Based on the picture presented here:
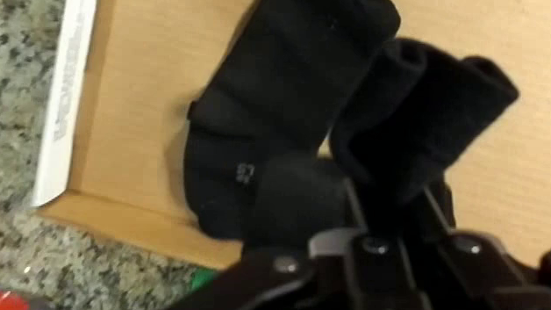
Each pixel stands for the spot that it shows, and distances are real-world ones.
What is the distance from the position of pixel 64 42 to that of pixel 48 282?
0.172 m

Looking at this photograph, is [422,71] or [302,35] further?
[302,35]

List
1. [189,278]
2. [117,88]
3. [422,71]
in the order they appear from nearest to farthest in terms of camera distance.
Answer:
[422,71], [117,88], [189,278]

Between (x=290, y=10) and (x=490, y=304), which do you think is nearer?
(x=490, y=304)

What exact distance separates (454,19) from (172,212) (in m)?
0.216

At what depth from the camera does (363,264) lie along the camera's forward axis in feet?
0.400

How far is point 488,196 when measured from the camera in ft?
1.371

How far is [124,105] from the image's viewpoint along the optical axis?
406 millimetres

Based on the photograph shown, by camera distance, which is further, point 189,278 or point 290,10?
point 189,278

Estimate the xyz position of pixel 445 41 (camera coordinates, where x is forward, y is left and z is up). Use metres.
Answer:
(0.389, -0.102, 0.068)

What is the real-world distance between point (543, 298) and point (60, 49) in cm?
33.5

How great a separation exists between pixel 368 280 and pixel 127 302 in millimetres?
363

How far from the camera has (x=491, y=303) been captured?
0.344 feet

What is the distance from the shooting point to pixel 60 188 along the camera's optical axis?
0.412m

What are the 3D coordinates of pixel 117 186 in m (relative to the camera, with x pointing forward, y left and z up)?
(0.421, 0.104, -0.021)

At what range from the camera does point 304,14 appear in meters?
0.377

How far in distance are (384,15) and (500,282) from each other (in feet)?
0.903

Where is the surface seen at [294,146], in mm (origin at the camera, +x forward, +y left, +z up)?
(401, -12, 5)

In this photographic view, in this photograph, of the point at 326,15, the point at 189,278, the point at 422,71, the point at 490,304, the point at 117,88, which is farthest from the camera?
the point at 189,278

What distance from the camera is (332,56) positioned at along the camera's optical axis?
0.381 metres

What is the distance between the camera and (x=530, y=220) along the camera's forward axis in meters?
0.422

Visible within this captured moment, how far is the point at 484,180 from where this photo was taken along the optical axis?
41.5 centimetres

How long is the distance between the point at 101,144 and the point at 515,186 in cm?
26.8
